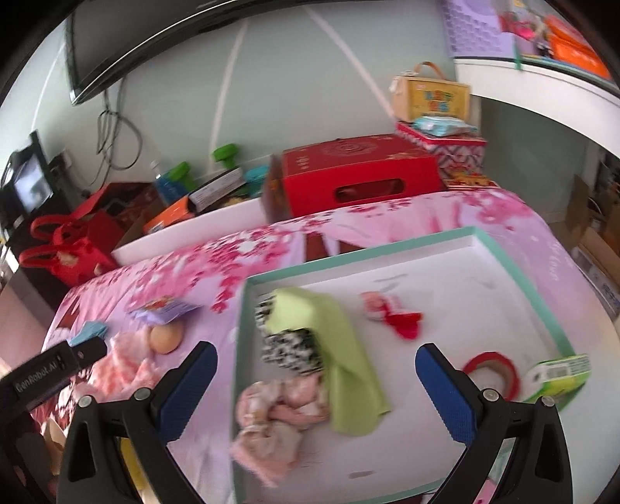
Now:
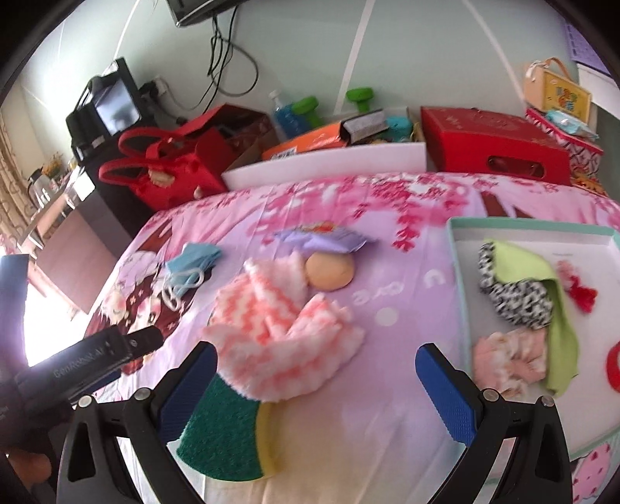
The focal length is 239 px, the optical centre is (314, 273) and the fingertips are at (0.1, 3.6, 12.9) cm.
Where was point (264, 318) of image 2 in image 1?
[120, 379]
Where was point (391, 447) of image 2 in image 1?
[203, 470]
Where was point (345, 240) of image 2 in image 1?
[166, 314]
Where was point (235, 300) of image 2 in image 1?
[104, 367]
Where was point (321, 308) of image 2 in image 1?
[145, 369]
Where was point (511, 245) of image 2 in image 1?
[297, 292]
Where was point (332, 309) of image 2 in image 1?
[151, 369]
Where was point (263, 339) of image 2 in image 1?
[119, 392]
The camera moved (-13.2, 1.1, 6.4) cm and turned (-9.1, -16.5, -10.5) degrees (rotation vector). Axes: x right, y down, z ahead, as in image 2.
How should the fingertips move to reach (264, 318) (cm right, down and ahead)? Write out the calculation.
Match in image 1: (120, 379)
Lens distortion: too large to triangulate
Depth ≈ 19.1 cm
Right of the camera = (x − centre x) × depth ÷ focal length = (264 − 314) × 19.1 ÷ 239 = -4.0 cm
Down from the camera = (y − centre y) × depth ÷ focal length = (318 − 273) × 19.1 ÷ 239 = 3.6 cm
From the fingertips = (right, down, depth) − fingertips = (-4.0, 3.6, 19.1) − (0.1, 3.6, 12.9) = (-4.1, 0.0, 6.2) cm
Would the fingertips close on that exact spot? no
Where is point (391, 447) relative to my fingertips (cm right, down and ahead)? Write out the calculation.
Match in image 1: (203, 470)
Lens distortion: too large to triangulate
Depth ≈ 12.6 cm
Right of the camera ≈ 5.3 cm
Down from the camera ≈ 12.0 cm
From the fingertips = (right, down, depth) − fingertips = (5.3, 12.0, 12.6) − (0.1, 3.6, 12.9) = (5.2, 8.4, -0.3) cm
Would the fingertips close on that exact spot? no
